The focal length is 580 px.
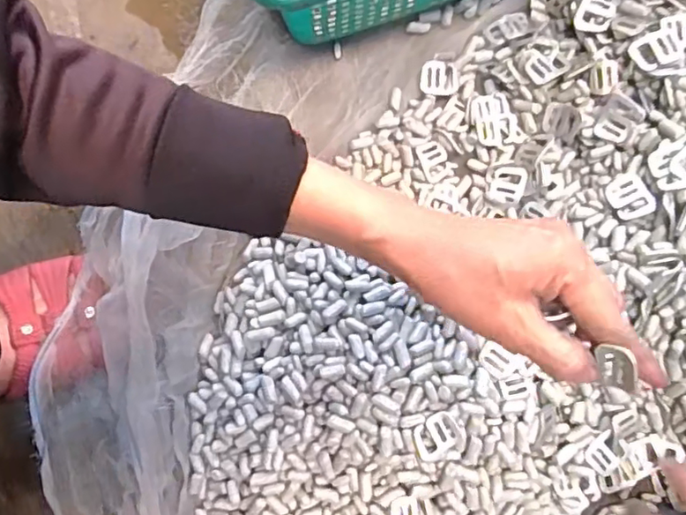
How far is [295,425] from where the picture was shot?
0.419 meters

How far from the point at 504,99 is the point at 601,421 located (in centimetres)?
27.1

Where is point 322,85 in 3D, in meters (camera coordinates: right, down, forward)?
(-0.018, -0.150, 0.504)

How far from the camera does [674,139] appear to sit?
411 millimetres

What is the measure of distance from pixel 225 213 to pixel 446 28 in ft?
1.036

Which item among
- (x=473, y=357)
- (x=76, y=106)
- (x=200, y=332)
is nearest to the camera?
(x=76, y=106)

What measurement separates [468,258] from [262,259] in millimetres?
237

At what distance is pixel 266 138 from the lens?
28.0 centimetres

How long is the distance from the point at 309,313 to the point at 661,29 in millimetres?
335

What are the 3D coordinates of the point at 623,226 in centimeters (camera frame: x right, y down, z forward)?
(20.7, -2.3, 42.6)

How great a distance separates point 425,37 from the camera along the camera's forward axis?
51.0 centimetres

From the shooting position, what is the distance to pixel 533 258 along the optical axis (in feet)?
0.856

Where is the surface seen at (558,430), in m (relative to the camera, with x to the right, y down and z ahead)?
(0.163, 0.131, 0.437)

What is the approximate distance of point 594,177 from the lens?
0.455 metres

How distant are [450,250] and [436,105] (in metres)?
0.266

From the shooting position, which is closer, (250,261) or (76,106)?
(76,106)

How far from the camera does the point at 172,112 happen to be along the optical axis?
265mm

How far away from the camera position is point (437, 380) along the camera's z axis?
40.5 centimetres

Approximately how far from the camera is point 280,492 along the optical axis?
428 mm

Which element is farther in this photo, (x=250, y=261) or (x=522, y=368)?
(x=250, y=261)

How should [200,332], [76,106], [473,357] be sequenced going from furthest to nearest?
1. [200,332]
2. [473,357]
3. [76,106]

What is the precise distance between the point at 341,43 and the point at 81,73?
0.302 metres

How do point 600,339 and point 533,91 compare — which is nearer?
point 600,339
